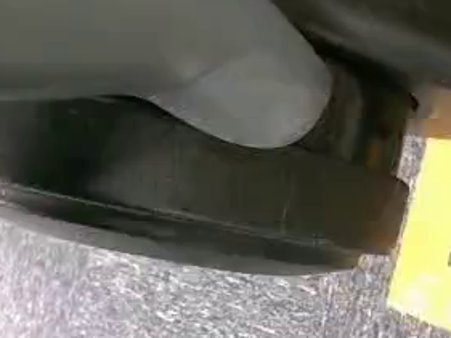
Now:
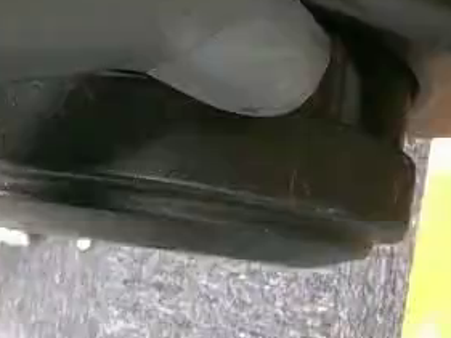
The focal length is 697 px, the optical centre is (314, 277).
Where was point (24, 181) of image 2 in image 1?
[23, 195]
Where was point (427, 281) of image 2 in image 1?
[418, 244]
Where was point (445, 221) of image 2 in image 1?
[442, 187]
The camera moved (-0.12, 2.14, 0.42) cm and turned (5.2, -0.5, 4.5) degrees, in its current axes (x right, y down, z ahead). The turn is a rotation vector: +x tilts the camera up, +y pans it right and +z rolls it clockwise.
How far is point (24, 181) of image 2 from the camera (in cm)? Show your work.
Same point in image 1: (23, 195)
Lens distortion: small
Without the rotation = (23, 195) rotated by (-5.2, 0.5, -4.5) degrees = (29, 281)
Shift in y = 281 - 181 = 100 px
Pixels from centre = 281 - 277 = 4 px
Depth = (focal length * move down - pixels from centre * move ahead) / shift = (697 * 2.14 - 4 * 0.42) / 100 = (1491.58 - 1.68) / 100 = 1489.9 / 100 = 14.9 cm
